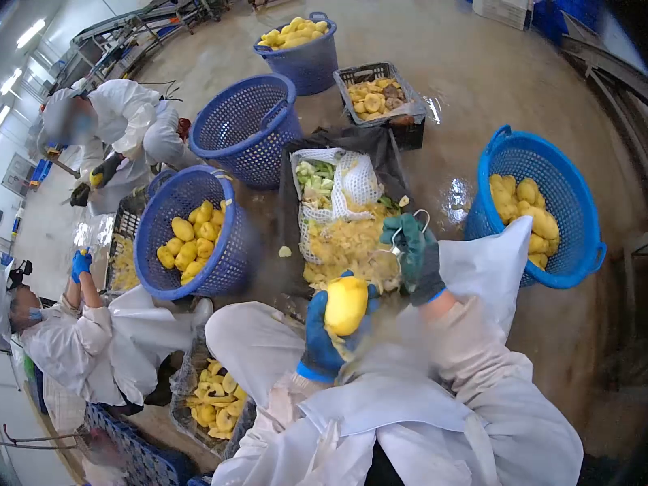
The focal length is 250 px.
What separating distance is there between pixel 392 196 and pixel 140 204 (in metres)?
1.052

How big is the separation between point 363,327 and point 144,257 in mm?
778

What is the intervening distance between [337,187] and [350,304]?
408mm

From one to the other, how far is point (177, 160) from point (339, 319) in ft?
3.072

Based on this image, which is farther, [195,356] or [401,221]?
[195,356]

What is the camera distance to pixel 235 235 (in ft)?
2.307

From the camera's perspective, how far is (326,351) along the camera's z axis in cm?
36.2

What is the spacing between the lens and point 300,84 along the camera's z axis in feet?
3.592

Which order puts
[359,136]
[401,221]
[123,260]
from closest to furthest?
[401,221] < [359,136] < [123,260]

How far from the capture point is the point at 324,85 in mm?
1126

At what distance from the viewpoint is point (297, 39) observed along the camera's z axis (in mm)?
887

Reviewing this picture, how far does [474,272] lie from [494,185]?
1.414 ft

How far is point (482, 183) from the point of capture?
0.506 metres

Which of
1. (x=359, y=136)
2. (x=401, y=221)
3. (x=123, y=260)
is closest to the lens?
(x=401, y=221)

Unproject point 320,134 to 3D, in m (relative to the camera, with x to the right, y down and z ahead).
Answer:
(-0.009, -0.329, 0.704)

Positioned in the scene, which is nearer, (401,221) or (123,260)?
(401,221)

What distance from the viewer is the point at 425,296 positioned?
0.361 m

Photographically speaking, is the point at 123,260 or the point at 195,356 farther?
the point at 123,260

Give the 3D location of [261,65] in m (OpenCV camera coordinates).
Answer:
(-0.516, -1.543, 1.703)

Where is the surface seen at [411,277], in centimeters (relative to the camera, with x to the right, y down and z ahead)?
(13.5, 5.3, 36.7)

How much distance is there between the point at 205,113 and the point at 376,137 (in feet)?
2.349

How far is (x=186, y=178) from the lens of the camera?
783 mm

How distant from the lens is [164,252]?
77.9cm
